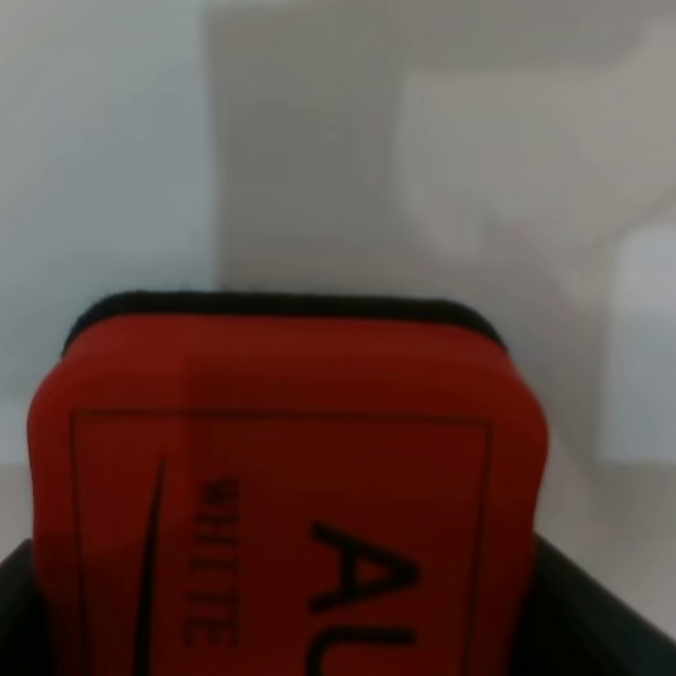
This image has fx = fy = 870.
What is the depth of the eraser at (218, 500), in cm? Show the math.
Actual span ≈ 5.3 cm
Edge pixels: (33, 500), (536, 500)
Span in the image = 536 - 33 = 503 px
Distance from the camera = focal length * actual span / span in the image = 870 * 5.3 / 503 = 9.2 cm
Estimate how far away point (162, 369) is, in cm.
8.8
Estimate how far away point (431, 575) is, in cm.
9.5
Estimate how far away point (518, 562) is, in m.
0.09
